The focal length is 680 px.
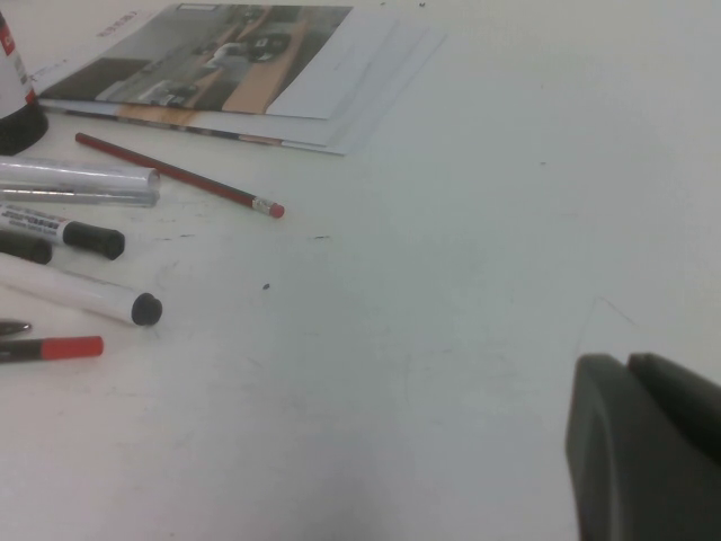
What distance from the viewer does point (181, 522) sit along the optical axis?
0.822ft

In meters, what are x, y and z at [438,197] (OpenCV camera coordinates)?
(0.050, -0.046, 0.390)

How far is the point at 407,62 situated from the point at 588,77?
0.133 m

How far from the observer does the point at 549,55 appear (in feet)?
1.711

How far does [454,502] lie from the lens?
0.243 m

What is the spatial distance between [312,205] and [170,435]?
16.4cm

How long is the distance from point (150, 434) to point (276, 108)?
0.266 m

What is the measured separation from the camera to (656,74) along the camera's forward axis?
1.594ft

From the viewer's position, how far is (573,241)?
35.0 centimetres

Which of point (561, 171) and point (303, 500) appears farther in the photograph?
point (561, 171)

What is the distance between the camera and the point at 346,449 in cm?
26.6

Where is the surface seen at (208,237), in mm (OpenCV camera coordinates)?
(-80, -23, 381)

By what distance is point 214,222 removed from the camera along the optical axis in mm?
391

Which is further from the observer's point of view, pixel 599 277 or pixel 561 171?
pixel 561 171

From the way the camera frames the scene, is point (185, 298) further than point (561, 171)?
No

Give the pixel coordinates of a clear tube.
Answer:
(79, 182)

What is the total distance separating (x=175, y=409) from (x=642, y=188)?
0.275m

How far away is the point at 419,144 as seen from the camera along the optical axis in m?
0.435
